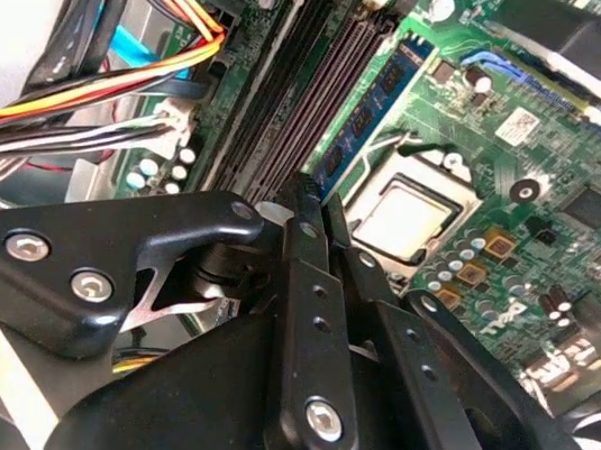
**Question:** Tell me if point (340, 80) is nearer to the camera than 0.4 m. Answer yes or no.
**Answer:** yes

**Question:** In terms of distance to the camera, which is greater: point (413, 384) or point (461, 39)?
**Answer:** Point (461, 39) is more distant.

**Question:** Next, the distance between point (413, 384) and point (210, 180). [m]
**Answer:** My estimate is 0.127 m.

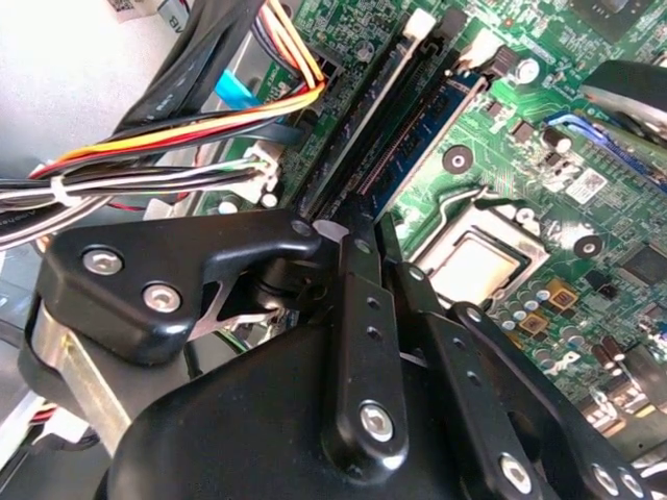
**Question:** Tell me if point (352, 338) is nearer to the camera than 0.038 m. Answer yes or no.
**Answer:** no

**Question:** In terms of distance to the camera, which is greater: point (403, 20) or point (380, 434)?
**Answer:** Point (403, 20) is more distant.

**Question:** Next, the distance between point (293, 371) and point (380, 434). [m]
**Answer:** My estimate is 0.020 m.

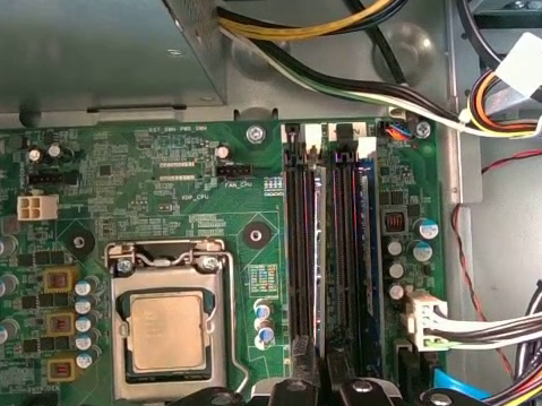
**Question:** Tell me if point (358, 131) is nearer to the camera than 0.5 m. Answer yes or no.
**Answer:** yes

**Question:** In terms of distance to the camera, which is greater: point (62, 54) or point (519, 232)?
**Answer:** Point (519, 232) is more distant.

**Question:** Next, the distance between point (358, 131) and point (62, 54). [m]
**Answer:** My estimate is 0.118 m.

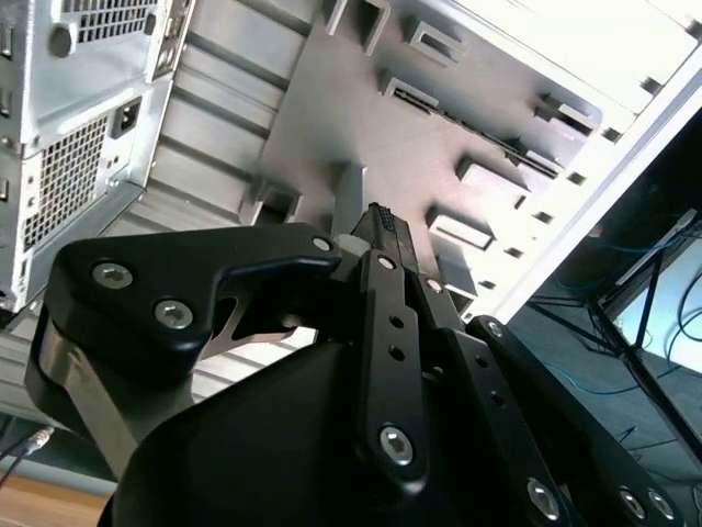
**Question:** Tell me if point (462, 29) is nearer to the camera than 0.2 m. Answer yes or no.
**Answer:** no

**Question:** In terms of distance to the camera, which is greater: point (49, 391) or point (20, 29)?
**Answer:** Point (20, 29) is more distant.

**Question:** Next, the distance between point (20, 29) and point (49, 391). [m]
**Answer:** My estimate is 0.125 m.

